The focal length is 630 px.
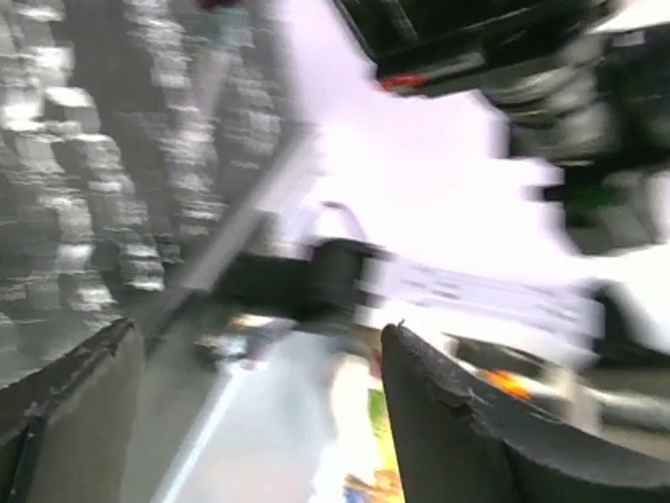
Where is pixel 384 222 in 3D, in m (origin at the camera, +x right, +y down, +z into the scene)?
(0.072, -0.043, 0.952)

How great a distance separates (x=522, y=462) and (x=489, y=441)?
11 millimetres

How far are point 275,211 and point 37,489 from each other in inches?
25.91

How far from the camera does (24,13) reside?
1.171 feet

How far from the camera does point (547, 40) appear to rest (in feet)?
0.820

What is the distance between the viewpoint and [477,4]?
0.245 meters

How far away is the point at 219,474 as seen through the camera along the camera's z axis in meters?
0.633

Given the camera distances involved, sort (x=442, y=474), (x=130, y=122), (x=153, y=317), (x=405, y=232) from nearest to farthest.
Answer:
(x=442, y=474) < (x=130, y=122) < (x=153, y=317) < (x=405, y=232)

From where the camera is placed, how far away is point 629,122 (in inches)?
12.20

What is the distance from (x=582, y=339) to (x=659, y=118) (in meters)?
0.291

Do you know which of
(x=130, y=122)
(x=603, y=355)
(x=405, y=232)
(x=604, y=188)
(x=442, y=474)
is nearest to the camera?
(x=442, y=474)

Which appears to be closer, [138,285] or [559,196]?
[559,196]

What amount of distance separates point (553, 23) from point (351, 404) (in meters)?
0.921

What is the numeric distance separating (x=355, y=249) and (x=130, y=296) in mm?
212

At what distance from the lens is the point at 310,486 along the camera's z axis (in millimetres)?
911

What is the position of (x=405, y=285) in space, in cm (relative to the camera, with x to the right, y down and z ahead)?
(6.2, 3.0, 57.2)

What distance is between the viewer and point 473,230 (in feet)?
2.975

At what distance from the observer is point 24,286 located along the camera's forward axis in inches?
14.53

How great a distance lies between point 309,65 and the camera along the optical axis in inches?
32.21

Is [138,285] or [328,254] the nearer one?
[138,285]

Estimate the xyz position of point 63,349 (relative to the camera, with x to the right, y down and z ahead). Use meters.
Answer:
(-0.183, 0.066, 0.405)

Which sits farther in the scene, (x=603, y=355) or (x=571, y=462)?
(x=603, y=355)

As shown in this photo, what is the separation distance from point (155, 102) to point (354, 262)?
22.6 cm
